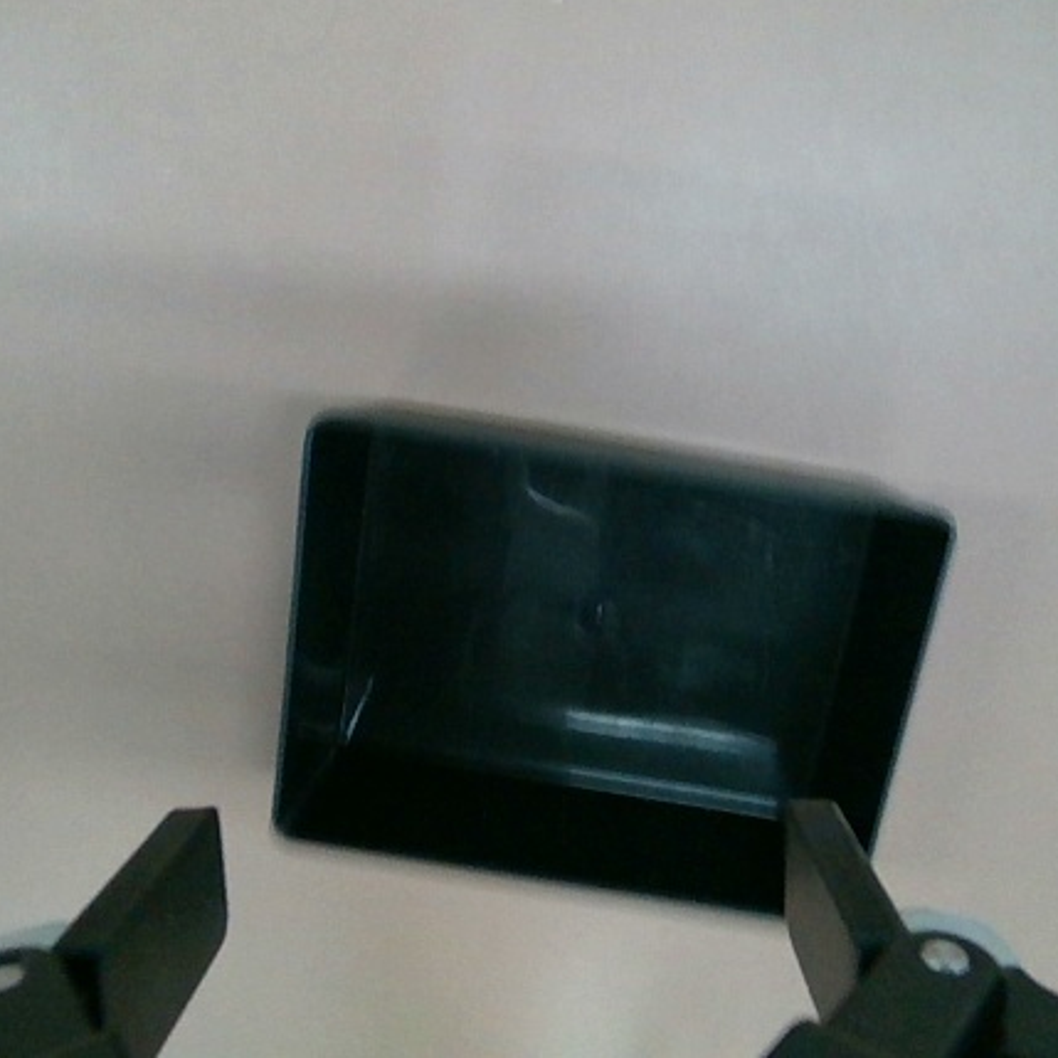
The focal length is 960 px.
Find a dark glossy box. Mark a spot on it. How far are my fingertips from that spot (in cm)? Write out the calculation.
Where the fingertips would meet: pixel (505, 817), depth ≈ 16.4 cm
Dark glossy box: pixel (575, 652), depth ≈ 58.4 cm
Forward = object depth − fingertip depth = 58.4 − 16.4 = 42.0 cm
Right of the fingertips ≈ 1.5 cm
Down from the fingertips ≈ 5.2 cm
Distance = √(forward² + right² + down²) = √(42.0² + 1.5² + 5.2²) = 42.3 cm
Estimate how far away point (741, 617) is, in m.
0.569
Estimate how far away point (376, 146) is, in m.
0.532
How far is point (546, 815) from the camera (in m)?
0.568
